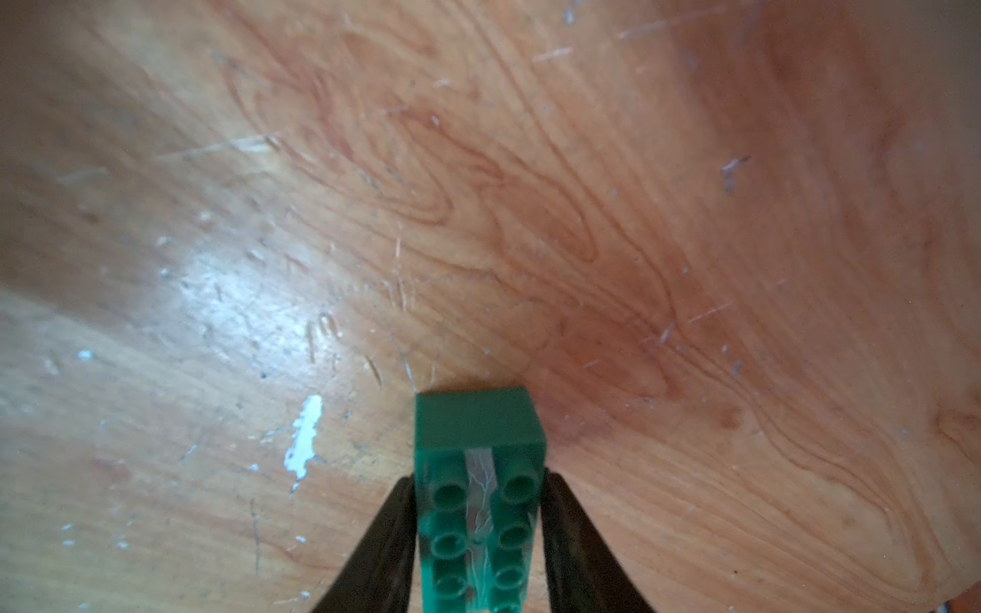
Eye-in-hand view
**Question:** How far do I need to slide sideways to line up with the green lego brick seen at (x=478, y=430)? Measure in meters.
**Answer:** left 0.001

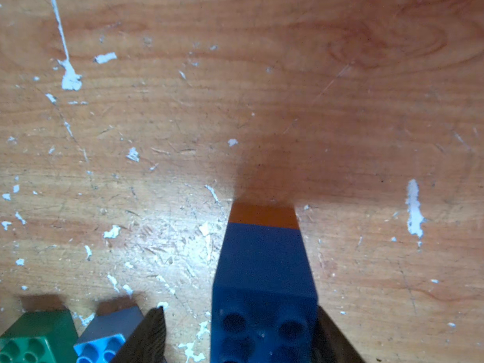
**Question:** How far do I need to slide sideways to line up with the green brick? Measure in meters.
**Answer:** left 0.109

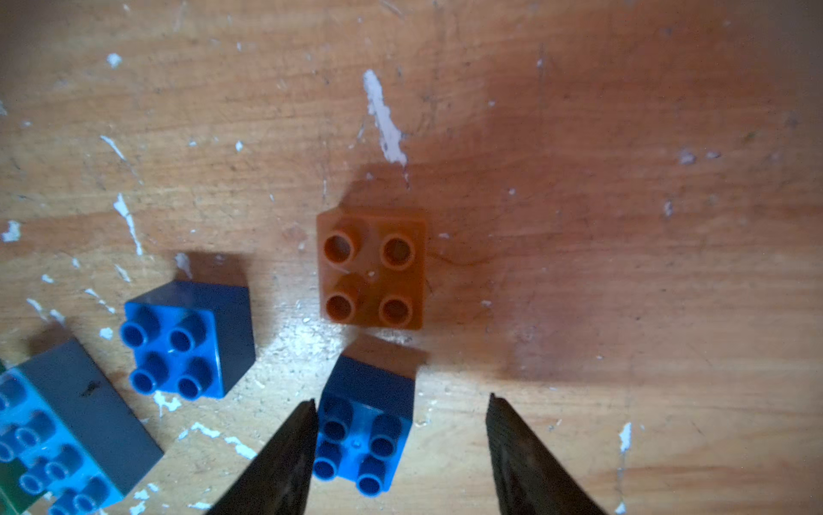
**Question:** How far do I need to slide sideways to line up with the dark blue square brick seen at (x=187, y=326)? Measure in meters.
**Answer:** left 0.068

